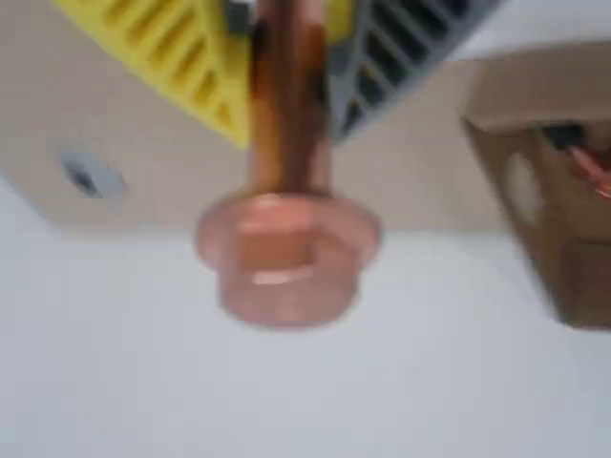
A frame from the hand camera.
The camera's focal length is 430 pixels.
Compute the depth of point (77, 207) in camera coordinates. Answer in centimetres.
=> 40.8
